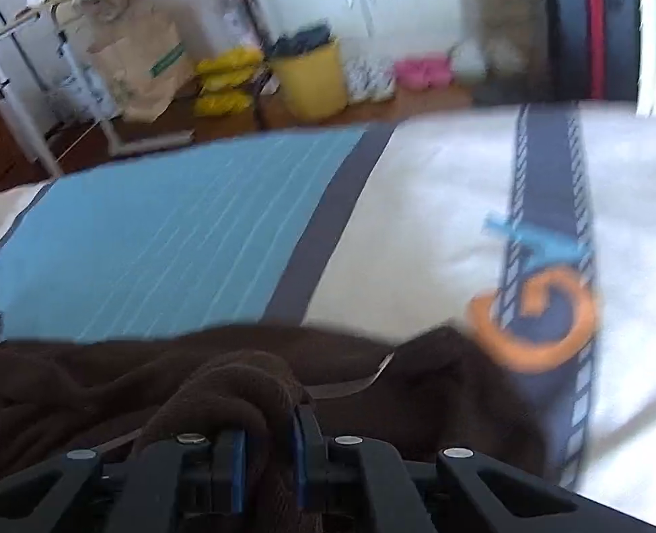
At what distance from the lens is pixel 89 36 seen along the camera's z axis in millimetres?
1612

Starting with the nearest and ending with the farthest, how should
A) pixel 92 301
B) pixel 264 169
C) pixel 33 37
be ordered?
pixel 92 301 < pixel 264 169 < pixel 33 37

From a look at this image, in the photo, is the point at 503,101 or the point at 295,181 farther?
the point at 503,101

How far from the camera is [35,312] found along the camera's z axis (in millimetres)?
444

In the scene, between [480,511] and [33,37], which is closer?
[480,511]

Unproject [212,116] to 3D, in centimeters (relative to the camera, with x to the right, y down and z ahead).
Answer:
(-40.9, -55.4, 174.6)

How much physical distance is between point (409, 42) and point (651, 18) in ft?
3.192

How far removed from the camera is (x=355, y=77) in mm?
1559

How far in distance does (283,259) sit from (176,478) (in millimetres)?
317

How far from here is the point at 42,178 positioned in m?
1.414

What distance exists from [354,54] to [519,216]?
1.493m

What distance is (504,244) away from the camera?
1.100 feet

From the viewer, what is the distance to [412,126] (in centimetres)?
49.7

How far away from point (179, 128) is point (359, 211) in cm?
150.1

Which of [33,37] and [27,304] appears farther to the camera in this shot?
[33,37]

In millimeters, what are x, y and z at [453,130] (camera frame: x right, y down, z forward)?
(124, -133, 468)

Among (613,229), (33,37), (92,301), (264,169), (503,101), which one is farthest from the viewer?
(33,37)

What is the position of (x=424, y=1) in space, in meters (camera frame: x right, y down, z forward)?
(0.349, -0.906, 1.526)

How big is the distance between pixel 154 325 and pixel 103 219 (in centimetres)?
23.9

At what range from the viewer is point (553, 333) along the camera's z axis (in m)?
0.270

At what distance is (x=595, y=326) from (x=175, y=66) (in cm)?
161.9

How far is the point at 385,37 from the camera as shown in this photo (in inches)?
64.27

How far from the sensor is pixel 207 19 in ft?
5.579
